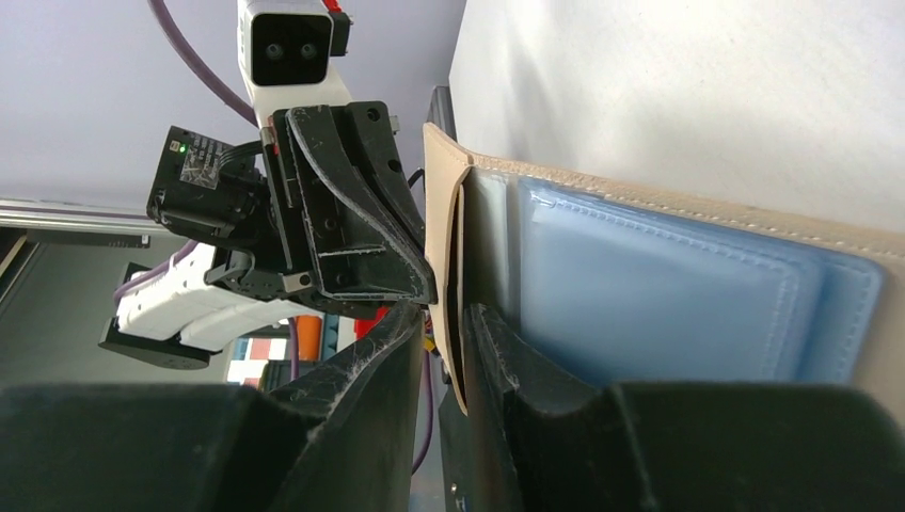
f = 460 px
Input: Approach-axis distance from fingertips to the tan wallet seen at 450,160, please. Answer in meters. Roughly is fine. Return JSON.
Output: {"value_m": 0.03}
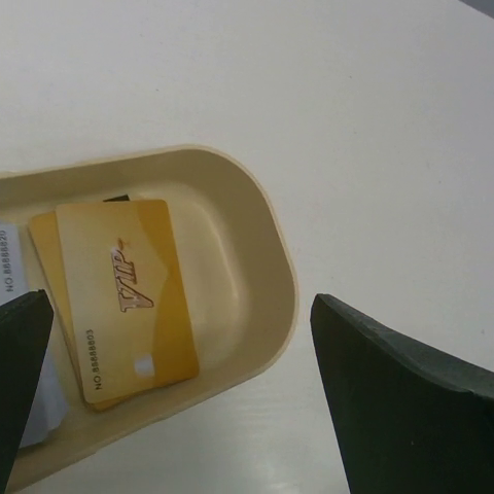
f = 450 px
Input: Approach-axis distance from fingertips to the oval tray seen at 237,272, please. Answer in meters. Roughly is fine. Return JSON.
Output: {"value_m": 0.05}
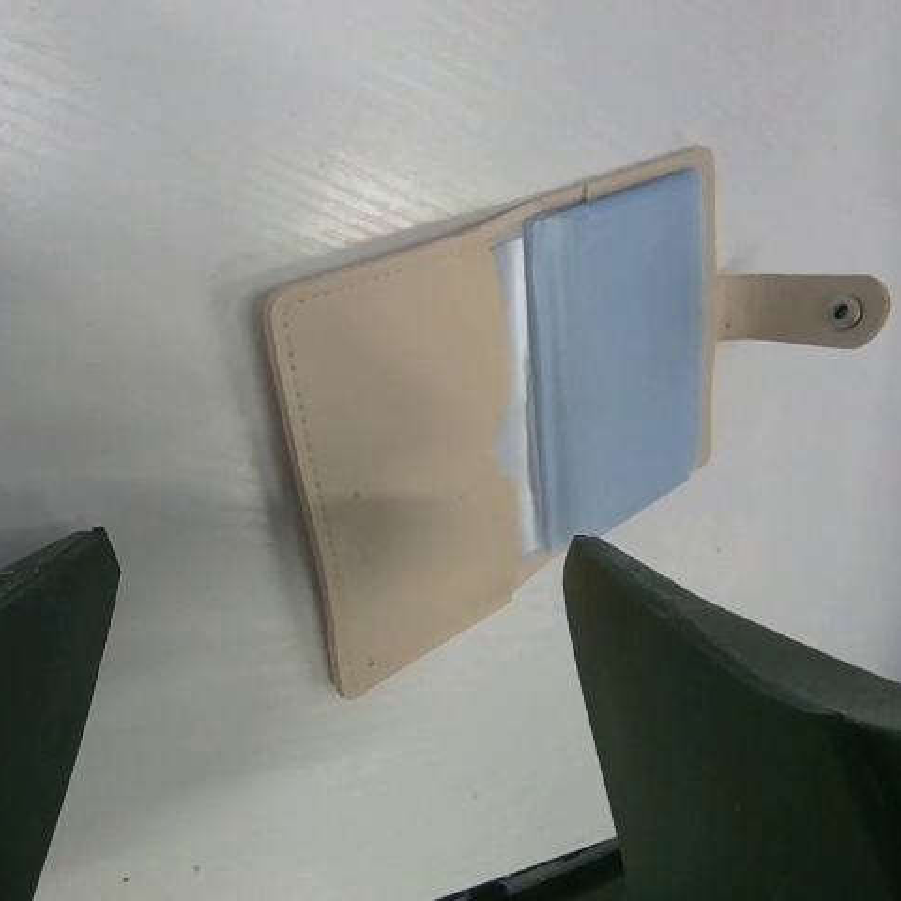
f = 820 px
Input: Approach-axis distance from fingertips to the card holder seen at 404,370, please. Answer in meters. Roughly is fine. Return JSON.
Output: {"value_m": 0.05}
